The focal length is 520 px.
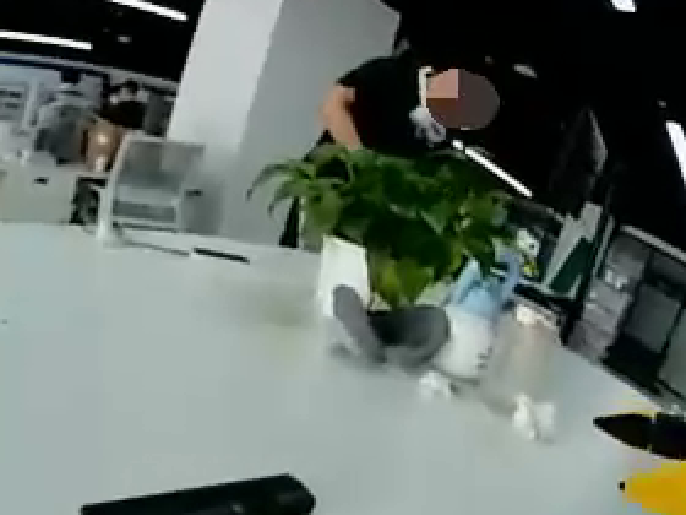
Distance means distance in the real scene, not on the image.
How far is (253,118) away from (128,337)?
98.29 inches

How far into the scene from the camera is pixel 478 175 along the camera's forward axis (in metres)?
0.793

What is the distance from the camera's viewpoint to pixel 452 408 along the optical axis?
612mm

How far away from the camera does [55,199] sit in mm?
2285

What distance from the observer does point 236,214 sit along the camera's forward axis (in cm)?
282.3

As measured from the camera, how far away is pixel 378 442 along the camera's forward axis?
45.2cm

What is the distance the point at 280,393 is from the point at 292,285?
488mm

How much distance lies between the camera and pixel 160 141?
2.490 metres

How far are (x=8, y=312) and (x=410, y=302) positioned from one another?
52.7 cm

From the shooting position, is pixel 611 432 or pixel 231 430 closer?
pixel 611 432

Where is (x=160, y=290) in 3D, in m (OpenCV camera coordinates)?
(-0.254, 0.040, 0.701)

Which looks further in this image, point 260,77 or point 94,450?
point 260,77

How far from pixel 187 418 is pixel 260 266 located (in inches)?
27.36

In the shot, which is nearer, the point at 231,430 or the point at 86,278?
the point at 231,430

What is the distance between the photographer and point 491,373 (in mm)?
683

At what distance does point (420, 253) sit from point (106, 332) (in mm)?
428

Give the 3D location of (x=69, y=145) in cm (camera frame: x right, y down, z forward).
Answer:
(-155.8, -77.4, 279.9)

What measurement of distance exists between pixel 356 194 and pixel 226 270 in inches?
12.35

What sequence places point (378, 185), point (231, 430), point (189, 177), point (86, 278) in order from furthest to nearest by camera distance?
point (189, 177) → point (378, 185) → point (86, 278) → point (231, 430)

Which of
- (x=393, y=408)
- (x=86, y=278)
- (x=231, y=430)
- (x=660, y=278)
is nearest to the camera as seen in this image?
(x=231, y=430)

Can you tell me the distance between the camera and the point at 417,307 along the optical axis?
741 millimetres

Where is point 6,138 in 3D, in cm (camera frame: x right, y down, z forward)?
(-188.5, -86.0, 259.1)

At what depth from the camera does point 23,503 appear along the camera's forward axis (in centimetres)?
22.6
